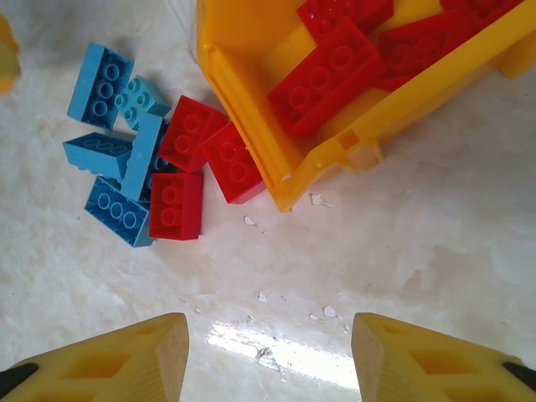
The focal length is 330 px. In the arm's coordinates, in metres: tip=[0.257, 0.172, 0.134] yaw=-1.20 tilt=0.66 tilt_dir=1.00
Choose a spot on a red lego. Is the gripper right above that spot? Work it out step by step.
Red lego: at (196, 121)
Going straight down, the gripper lands at: (351, 272)
Gap right in the image ≈ -0.103 m
Gap up in the image ≈ 0.104 m
Image right, in the arm's axes = (cos(yaw), sin(yaw)) = (cos(-1.20), sin(-1.20)) = (0.362, -0.932)
Image up, in the arm's axes = (-sin(yaw), cos(yaw)) = (0.932, 0.362)
Move = gap right · image right + gap up · image up = -0.103 · (0.362, -0.932) + 0.104 · (0.932, 0.362) = (0.060, 0.134) m
Goal = tip + move = (0.257, 0.172) + (0.060, 0.134) = (0.317, 0.306) m
Length of the move = √(0.060² + 0.134²) = 0.147 m
Lined up (within 0.02 m)? 0.147 ≥ 0.02, so no
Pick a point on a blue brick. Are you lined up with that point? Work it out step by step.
Blue brick: at (105, 71)
Going straight down, the gripper lands at: (351, 272)
Gap right in the image ≈ -0.190 m
Gap up in the image ≈ 0.157 m
Image right, in the arm's axes = (cos(yaw), sin(yaw)) = (cos(-1.20), sin(-1.20)) = (0.362, -0.932)
Image up, in the arm's axes = (-sin(yaw), cos(yaw)) = (0.932, 0.362)
Move = gap right · image right + gap up · image up = -0.190 · (0.362, -0.932) + 0.157 · (0.932, 0.362) = (0.078, 0.234) m
Goal = tip + move = (0.257, 0.172) + (0.078, 0.234) = (0.335, 0.406) m
Length of the move = √(0.078² + 0.234²) = 0.247 m
Lined up (within 0.02 m)? 0.247 ≥ 0.02, so no
